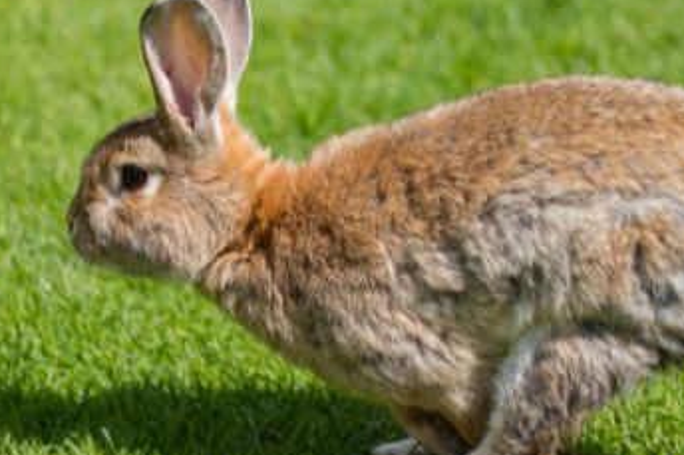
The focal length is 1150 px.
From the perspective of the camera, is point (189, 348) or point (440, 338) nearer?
point (440, 338)

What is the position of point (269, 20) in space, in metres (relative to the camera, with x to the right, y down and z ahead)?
(-0.39, -1.10, 6.21)

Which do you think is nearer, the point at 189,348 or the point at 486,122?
the point at 486,122

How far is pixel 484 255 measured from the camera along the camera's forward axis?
2.96 m

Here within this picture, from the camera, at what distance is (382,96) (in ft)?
17.7

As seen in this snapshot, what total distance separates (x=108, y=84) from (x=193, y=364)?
210cm

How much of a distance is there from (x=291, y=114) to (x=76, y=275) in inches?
59.8

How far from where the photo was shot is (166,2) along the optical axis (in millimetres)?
3143

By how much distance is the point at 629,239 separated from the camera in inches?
112

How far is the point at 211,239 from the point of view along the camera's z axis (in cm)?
336

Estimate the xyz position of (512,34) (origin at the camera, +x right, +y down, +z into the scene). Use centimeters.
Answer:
(85, -97, 596)

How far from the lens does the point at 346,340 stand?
10.2ft

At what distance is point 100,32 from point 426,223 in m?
3.39

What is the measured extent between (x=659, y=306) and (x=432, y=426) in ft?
2.77

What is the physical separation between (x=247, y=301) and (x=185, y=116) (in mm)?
583

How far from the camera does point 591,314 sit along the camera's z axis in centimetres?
291

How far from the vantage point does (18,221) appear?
4.34 m

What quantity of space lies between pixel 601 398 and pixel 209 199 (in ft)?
4.05

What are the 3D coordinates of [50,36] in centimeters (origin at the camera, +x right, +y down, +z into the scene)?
(-149, -97, 582)

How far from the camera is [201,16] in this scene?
3146mm

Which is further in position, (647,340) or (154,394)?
(154,394)
